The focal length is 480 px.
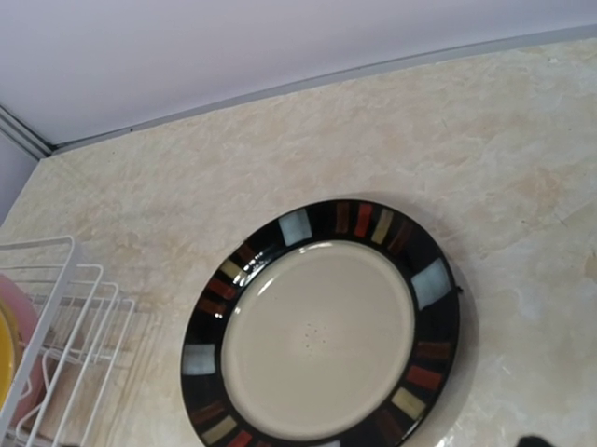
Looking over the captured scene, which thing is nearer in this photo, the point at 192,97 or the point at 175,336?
the point at 175,336

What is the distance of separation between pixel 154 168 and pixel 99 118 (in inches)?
10.02

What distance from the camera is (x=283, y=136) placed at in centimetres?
52.1

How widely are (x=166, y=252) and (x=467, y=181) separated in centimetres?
31.8

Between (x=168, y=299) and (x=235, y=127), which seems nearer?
(x=168, y=299)

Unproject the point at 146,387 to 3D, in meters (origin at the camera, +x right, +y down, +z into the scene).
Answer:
(-0.135, 0.151, 0.414)

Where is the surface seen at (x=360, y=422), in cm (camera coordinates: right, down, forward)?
(4.2, 12.7, 28.8)

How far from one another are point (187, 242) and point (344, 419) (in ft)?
0.893

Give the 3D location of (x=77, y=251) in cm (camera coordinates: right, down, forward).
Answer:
(-18.7, 2.4, 39.0)

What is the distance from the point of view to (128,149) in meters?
0.699

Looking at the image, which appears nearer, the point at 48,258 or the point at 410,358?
the point at 410,358

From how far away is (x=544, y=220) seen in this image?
0.317 metres

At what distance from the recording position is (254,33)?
54.8 centimetres

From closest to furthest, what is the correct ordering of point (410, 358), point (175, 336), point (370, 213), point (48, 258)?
point (410, 358), point (370, 213), point (175, 336), point (48, 258)

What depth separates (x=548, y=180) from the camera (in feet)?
1.090

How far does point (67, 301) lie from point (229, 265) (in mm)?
277

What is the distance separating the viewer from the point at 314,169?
465mm

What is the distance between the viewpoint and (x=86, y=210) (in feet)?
2.170

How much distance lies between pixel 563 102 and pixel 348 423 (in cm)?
30.7

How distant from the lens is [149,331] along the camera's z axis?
453 millimetres

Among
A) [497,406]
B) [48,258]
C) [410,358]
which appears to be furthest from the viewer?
[48,258]

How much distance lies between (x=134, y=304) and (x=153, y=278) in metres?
0.034

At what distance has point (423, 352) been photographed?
29.0 centimetres
